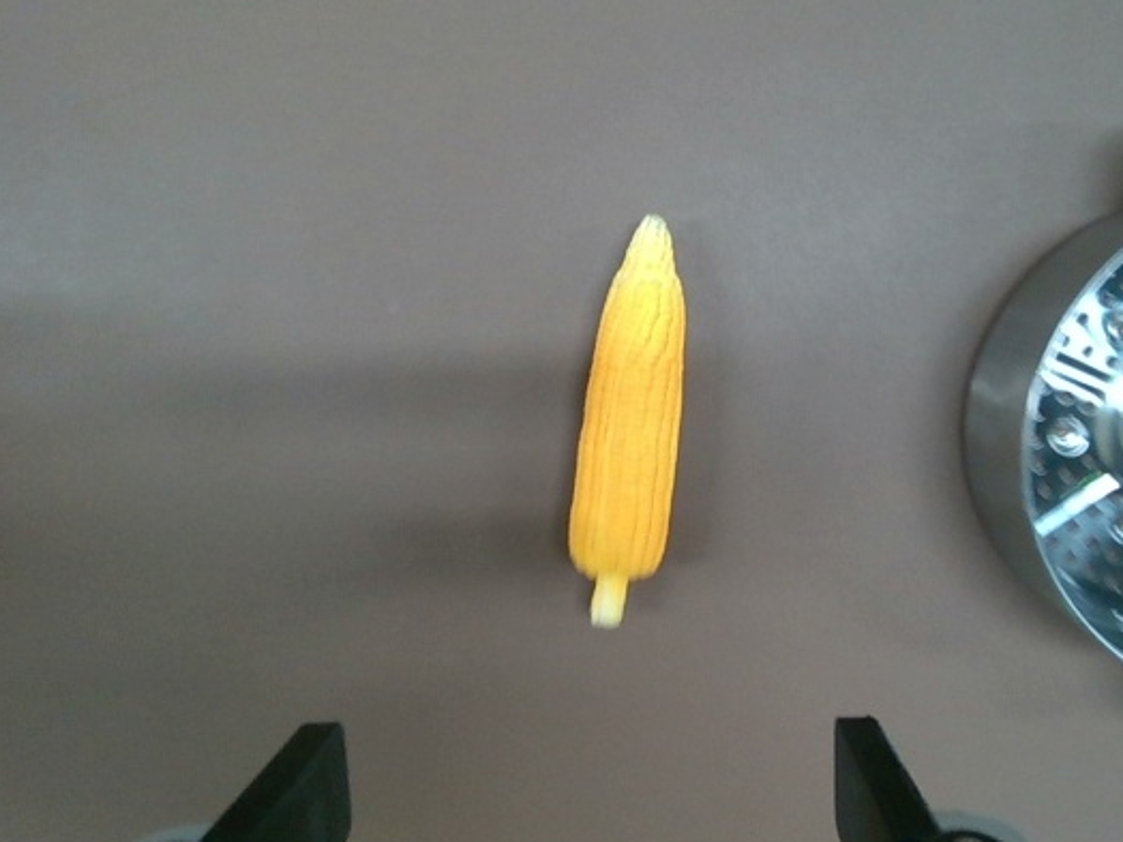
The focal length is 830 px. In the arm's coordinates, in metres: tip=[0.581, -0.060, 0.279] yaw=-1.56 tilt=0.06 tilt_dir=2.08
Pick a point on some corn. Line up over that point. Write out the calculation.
Corn: at (631, 425)
Spot straight below the gripper: (647, 480)
Error right in the picture: about -0.008 m
Error up in the picture: about 0.027 m
Picture right, in the arm's axes = (cos(yaw), sin(yaw)) = (cos(-1.56), sin(-1.56)) = (0.011, -1.000)
Picture up, in the arm's axes = (-sin(yaw), cos(yaw)) = (1.000, 0.011)
Move = error right * picture right + error up * picture up = -0.008 * (0.011, -1.000) + 0.027 * (1.000, 0.011) = (0.027, 0.008) m
New position = tip + move = (0.581, -0.060) + (0.027, 0.008) = (0.608, -0.052) m
Distance to move = sqrt(0.027^2 + 0.008^2) = 0.028 m
Lined up before the move (within 0.02 m)? 0.028 >= 0.02, so no
